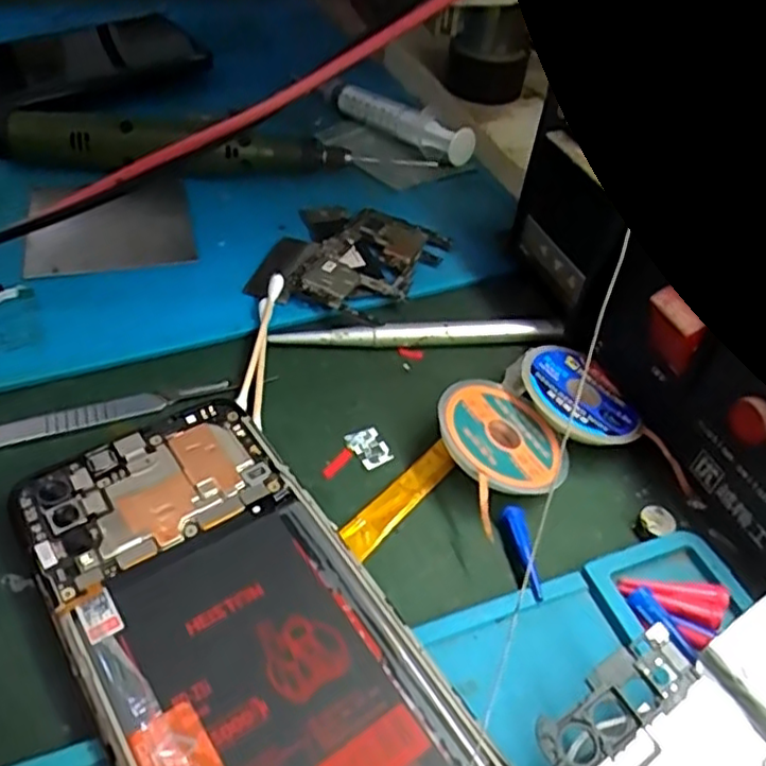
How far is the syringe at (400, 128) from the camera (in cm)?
35.7
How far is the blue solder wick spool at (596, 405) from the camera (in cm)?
24.0
